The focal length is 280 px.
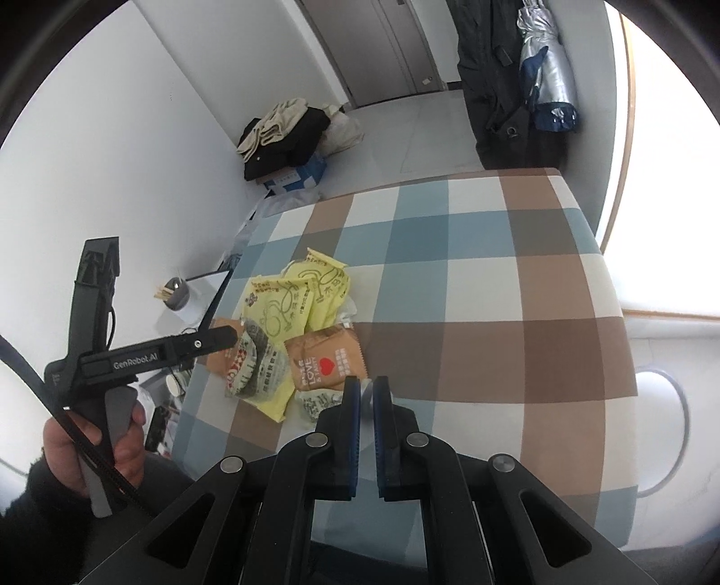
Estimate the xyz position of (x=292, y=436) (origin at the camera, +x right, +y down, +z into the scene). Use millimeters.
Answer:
(-63, 104, 210)

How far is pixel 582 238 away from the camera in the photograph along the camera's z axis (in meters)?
0.194

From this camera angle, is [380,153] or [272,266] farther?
[380,153]

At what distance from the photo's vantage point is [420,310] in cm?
22.8

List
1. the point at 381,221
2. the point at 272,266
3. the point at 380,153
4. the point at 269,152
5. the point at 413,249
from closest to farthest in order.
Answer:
the point at 413,249 → the point at 381,221 → the point at 272,266 → the point at 269,152 → the point at 380,153

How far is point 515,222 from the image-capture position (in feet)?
0.769

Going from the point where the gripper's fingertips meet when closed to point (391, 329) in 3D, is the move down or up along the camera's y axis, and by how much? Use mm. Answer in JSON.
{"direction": "up", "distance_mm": 22}

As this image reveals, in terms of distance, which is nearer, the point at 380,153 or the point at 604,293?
the point at 604,293

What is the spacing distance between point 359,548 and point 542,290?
241mm

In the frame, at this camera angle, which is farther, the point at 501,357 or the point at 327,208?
the point at 327,208

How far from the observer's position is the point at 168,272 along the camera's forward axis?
0.897 metres

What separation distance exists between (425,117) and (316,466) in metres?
1.933

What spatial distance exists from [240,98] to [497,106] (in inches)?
57.40

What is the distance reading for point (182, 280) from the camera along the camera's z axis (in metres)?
0.821

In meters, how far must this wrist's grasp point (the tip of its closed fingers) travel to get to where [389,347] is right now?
0.095

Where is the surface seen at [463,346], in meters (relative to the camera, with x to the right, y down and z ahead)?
(0.072, 0.026, 0.198)

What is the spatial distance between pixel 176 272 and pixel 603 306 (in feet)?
4.081

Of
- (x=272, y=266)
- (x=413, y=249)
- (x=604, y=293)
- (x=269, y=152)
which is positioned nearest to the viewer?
(x=604, y=293)

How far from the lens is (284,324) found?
0.248m

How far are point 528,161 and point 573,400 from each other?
0.420 metres

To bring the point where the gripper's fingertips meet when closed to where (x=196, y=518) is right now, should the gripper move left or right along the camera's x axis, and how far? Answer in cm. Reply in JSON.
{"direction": "left", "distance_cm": 4.5}

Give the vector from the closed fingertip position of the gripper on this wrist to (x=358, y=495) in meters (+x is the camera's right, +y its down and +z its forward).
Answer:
(-0.007, 0.095, 0.038)

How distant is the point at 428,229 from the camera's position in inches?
10.74

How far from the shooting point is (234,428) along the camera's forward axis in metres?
0.233

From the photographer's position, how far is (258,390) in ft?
0.792

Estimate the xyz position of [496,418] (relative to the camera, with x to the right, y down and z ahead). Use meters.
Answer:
(0.086, 0.071, 0.162)

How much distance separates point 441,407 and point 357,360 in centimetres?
7.5
